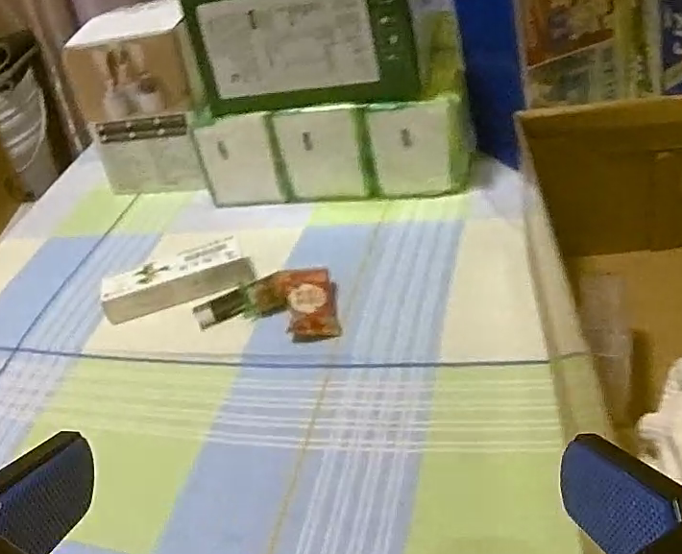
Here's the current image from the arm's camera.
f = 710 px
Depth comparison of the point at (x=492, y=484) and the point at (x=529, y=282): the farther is the point at (x=529, y=282).
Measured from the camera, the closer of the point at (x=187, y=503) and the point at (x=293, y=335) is the point at (x=187, y=503).
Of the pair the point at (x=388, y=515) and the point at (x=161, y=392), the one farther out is the point at (x=161, y=392).
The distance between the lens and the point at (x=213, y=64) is 25 inches.
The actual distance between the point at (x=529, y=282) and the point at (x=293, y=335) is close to 7 inches.
